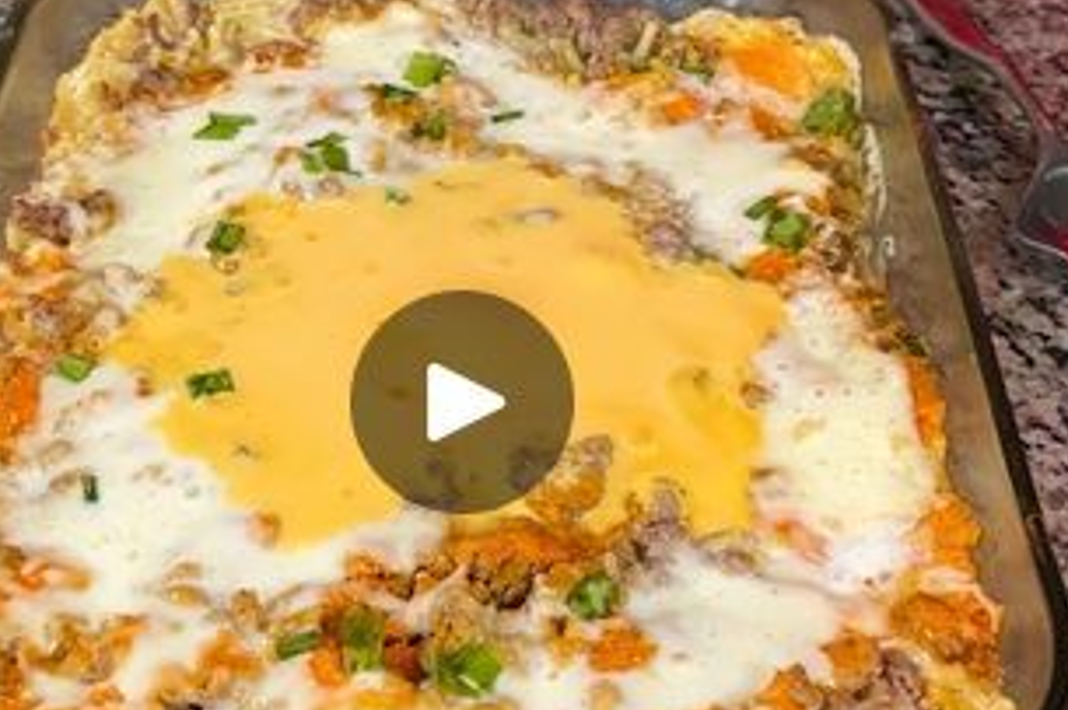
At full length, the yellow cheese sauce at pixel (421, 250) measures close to fourteen centimetres.
